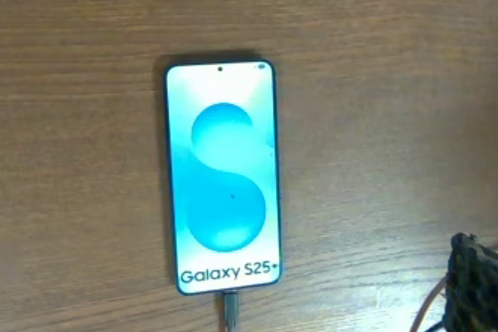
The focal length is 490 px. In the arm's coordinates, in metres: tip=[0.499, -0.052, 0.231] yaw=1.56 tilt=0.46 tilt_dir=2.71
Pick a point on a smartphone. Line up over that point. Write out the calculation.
Smartphone: pixel (219, 94)
Where the gripper would land: (144, 134)
Offset right in the picture ≈ 0.048 m
Offset up in the picture ≈ 0.029 m
Picture right, in the arm's axes = (cos(yaw), sin(yaw)) = (cos(1.56), sin(1.56)) = (0.011, 1.000)
Picture up, in the arm's axes = (-sin(yaw), cos(yaw)) = (-1.000, 0.011)
Move = offset right × picture right + offset up × picture up = 0.048 × (0.011, 1.000) + 0.029 × (-1.000, 0.011) = (-0.028, 0.048) m
Target = tip + move = (0.499, -0.052) + (-0.028, 0.048) = (0.471, -0.004) m
Length of the move = √((-0.028)² + 0.048²) = 0.056 m
Lined up already (within 0.02 m)? 0.056 ≥ 0.02, so no
